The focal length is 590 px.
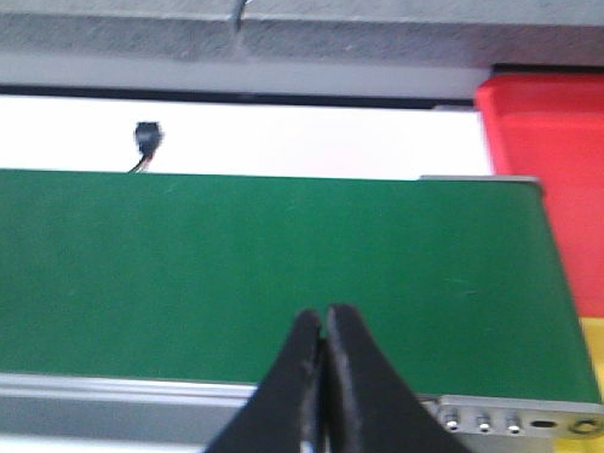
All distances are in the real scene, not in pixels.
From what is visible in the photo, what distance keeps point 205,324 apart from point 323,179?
12.5 cm

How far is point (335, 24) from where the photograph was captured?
483mm

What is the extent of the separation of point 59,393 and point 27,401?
0.94 inches

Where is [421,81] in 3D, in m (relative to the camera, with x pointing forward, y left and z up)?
(0.536, -0.109, 0.132)

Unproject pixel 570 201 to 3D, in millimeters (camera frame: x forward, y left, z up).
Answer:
(459, -209, 19)

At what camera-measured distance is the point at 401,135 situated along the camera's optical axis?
0.524 meters

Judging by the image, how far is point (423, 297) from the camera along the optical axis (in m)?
0.322

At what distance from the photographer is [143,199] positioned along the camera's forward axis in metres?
0.382

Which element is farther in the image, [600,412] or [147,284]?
[147,284]

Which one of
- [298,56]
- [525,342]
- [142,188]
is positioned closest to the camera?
[525,342]

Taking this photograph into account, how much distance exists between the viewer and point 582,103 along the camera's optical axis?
52.0 centimetres

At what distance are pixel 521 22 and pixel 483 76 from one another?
67mm

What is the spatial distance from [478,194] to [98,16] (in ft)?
1.135

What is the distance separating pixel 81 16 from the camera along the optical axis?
501 mm

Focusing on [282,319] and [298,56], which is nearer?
[282,319]

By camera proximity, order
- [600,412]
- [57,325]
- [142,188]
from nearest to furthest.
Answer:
[600,412]
[57,325]
[142,188]

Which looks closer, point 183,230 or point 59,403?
point 59,403

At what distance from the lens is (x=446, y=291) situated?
1.063ft

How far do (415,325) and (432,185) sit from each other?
0.105 m

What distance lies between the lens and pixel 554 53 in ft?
1.579

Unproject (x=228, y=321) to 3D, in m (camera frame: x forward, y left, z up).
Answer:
(0.318, 0.039, -0.050)

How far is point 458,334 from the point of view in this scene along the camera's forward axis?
0.305 meters

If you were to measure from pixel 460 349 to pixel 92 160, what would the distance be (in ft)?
1.173
